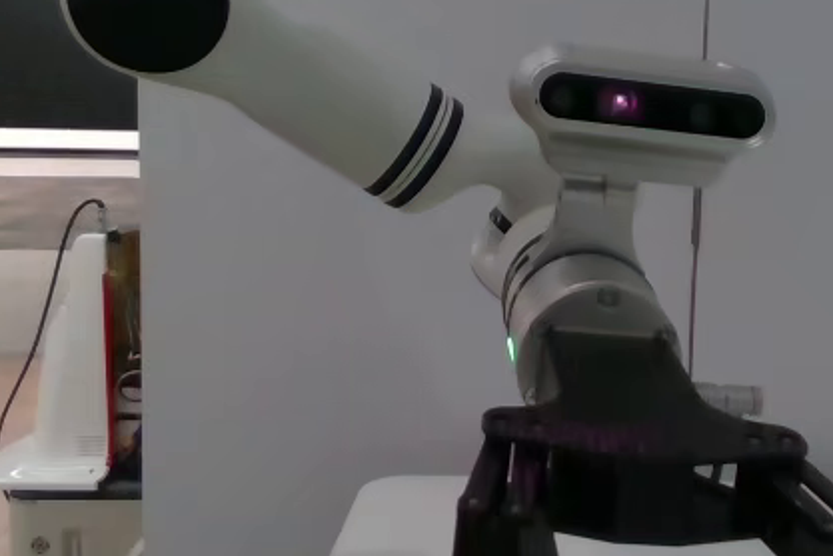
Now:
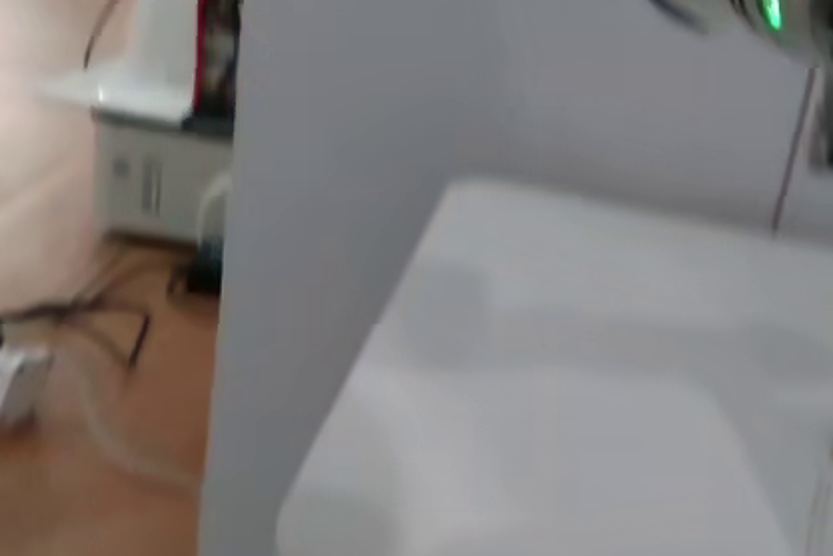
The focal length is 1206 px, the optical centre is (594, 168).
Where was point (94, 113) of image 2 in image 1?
[9, 493]
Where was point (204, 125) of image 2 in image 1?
[121, 487]
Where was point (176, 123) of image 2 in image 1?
[93, 489]
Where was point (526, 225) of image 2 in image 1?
[435, 512]
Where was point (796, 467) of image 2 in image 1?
out of view
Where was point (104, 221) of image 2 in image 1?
out of view
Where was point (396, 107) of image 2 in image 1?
[297, 420]
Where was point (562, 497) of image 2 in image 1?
out of view
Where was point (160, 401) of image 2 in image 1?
out of view
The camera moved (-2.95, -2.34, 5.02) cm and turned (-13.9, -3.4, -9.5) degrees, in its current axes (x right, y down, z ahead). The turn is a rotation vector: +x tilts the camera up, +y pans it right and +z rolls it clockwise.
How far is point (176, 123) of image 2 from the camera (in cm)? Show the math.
Match in image 1: (93, 489)
Lens distortion: small
Corrected for the turn = (93, 489) rotated by (13.9, 3.4, 9.5) degrees = (166, 110)
Parallax in y = 110 − 123 = -13 px
Pixels from centre = 110 − 168 = -58 px
Depth = (focal length × move down − pixels from centre × move ahead) ÷ parallax = (1206 × (-2.34) − (-58) × 5.02) ÷ (-13) = (-2822.04 − (-291.16)) ÷ (-13) = -2530.88 ÷ (-13) = 194.7 cm
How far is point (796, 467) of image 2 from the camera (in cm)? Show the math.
Match in image 1: out of view, so can't triangulate
Estimated depth ≈ 55.8 cm
